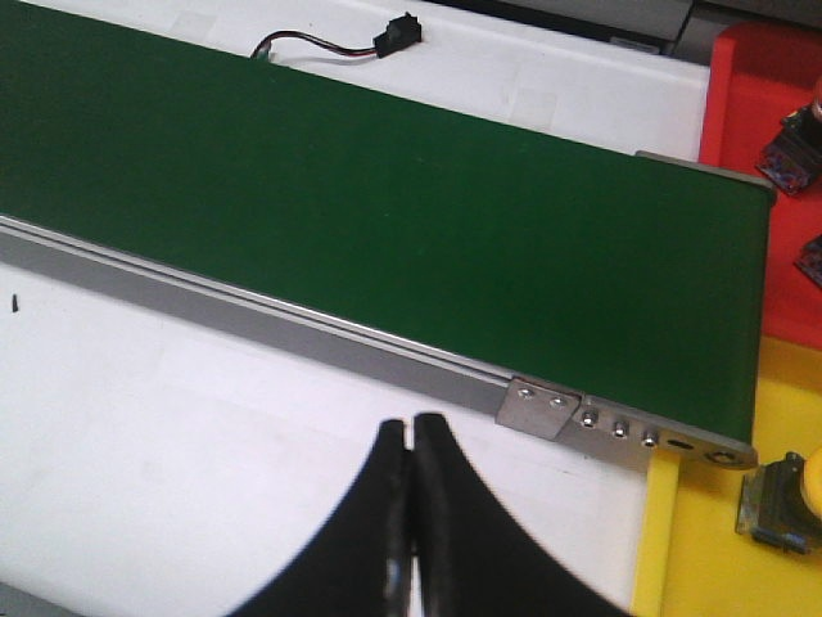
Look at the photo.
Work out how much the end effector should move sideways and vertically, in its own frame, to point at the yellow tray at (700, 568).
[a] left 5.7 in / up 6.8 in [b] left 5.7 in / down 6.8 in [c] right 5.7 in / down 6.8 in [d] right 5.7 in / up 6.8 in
c
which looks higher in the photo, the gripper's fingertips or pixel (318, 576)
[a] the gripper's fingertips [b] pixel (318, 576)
a
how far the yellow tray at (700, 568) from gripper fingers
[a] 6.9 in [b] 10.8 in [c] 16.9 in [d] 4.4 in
b
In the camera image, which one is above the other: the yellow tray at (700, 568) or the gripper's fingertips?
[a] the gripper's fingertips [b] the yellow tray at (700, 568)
a
